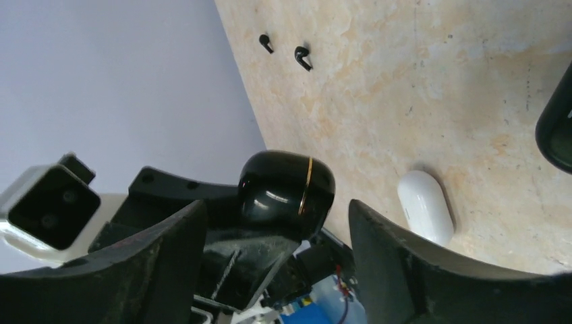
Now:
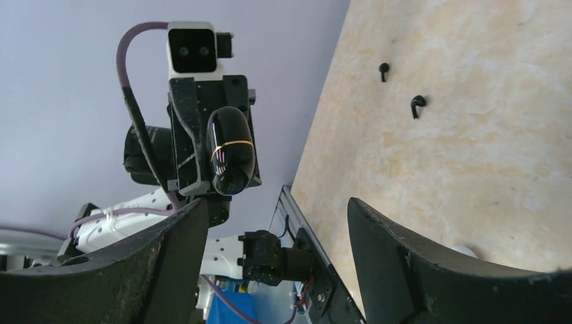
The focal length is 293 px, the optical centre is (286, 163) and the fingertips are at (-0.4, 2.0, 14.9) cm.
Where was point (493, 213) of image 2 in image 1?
[415, 121]
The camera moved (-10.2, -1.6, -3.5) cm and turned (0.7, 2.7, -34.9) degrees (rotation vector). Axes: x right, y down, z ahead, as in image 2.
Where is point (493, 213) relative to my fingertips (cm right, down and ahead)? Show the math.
Match in image 1: (415, 121)
Lens distortion: small
Corrected for the turn = (415, 121) rotated by (-0.7, -2.7, 34.9) degrees = (399, 201)
Shift in x = 399 - 493 = -94 px
Pixels from centre = 399 - 286 = 113 px
Depth = (focal length × move right - pixels from centre × move ahead) / shift = (293 × (-10.2) - 113 × (-3.5)) / (-94) = (-2988.6 - (-395.5)) / (-94) = -2593.1 / (-94) = 27.6 cm
Right of the camera ≈ 19.8 cm
Down from the camera ≈ 4.7 cm
From the fingertips = (right, down, depth) - fingertips = (19.8, 4.7, 27.6) - (-0.4, 2.0, 14.9) = (20.2, 2.7, 12.7) cm
Is that point where the fingertips would close? no
